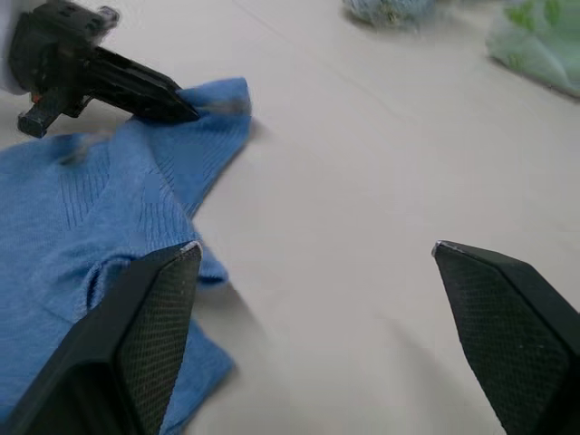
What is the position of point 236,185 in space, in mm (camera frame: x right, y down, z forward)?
(-33, -20, 219)

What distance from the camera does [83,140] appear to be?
229 mm

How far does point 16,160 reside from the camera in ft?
0.70

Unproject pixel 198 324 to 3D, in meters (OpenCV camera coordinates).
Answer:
(-0.040, 0.048, 0.158)

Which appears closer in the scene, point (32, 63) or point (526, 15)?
point (32, 63)

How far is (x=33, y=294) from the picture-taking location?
0.513ft

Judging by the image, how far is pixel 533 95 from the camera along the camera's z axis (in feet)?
1.07

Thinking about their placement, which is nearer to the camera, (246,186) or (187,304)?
(187,304)

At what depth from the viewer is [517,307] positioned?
67 millimetres

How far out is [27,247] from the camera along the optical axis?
6.81 inches

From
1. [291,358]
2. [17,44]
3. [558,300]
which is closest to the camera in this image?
[558,300]

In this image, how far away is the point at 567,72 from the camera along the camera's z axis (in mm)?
341

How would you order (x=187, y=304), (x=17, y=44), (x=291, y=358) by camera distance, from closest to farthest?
(x=187, y=304)
(x=291, y=358)
(x=17, y=44)

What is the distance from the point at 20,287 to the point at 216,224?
94 mm

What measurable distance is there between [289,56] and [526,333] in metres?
0.33

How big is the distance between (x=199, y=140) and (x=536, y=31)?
0.35m

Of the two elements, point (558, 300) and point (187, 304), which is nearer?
point (558, 300)

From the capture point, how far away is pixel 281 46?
0.35 metres

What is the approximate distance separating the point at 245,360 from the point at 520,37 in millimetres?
416

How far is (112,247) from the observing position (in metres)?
0.17

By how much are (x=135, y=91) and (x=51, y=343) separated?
16.1 centimetres

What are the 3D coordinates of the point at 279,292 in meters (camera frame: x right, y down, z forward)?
(-0.005, 0.036, 0.173)

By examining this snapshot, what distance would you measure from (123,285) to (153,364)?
0.02m
